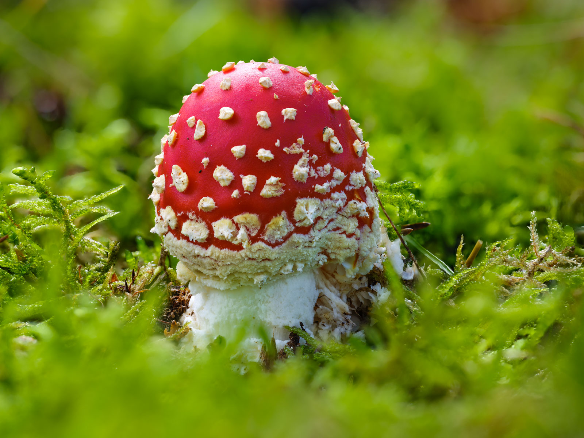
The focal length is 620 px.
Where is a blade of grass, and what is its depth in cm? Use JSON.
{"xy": [429, 254], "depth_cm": 14.7}
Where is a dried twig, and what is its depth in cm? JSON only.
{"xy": [400, 235], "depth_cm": 13.7}
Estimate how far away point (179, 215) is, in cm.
12.1
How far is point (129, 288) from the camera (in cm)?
13.2
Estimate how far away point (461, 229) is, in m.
0.17
